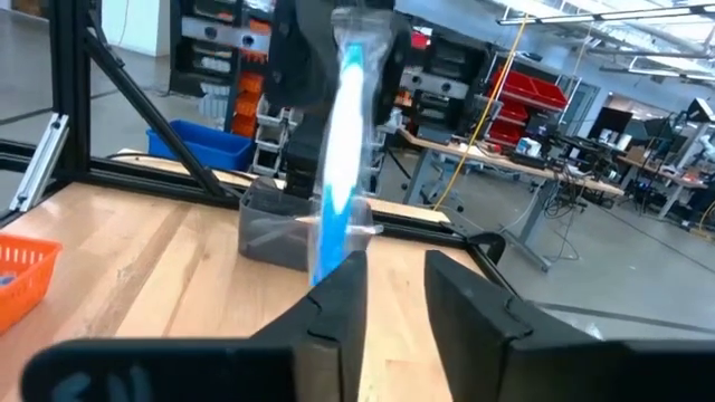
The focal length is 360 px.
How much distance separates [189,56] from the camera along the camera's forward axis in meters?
0.208

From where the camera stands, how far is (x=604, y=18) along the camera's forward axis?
15.612 ft

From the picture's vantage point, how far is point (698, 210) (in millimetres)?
5129

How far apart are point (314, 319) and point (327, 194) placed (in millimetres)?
80

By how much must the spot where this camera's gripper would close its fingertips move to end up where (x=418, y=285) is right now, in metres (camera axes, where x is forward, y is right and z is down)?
(0.473, 0.085, 0.116)

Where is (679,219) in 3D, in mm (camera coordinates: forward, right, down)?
(5286, 4767, 254)

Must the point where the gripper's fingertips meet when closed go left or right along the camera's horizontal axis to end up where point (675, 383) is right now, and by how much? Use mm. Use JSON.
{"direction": "right", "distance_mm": 20}

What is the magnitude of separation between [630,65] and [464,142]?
4.220m

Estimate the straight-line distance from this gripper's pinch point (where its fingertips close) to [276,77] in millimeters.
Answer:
136

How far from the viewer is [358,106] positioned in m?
0.148

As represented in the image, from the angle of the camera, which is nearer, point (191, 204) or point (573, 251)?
point (191, 204)

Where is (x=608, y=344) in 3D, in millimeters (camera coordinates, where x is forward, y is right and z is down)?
(37, 26, 15)

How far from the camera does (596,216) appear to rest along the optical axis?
501.2 cm

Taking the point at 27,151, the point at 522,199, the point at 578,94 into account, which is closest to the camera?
the point at 27,151

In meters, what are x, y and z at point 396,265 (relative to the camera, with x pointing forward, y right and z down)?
(0.618, 0.063, 0.108)

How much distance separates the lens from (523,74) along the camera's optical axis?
4.942 metres

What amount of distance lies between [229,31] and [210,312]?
318 millimetres

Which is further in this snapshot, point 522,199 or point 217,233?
point 522,199

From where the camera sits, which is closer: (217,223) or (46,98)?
(217,223)

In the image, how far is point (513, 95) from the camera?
4917 mm

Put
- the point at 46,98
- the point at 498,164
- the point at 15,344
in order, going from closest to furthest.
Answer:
the point at 15,344 → the point at 498,164 → the point at 46,98

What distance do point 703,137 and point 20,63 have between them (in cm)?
829.7

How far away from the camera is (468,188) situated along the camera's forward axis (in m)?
4.413

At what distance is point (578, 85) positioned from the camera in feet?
16.970

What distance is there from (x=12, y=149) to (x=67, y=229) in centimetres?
24.3

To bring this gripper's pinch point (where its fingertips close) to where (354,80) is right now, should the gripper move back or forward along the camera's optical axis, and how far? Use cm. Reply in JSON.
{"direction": "forward", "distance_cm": 4.3}

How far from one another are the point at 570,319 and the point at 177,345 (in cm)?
279.9
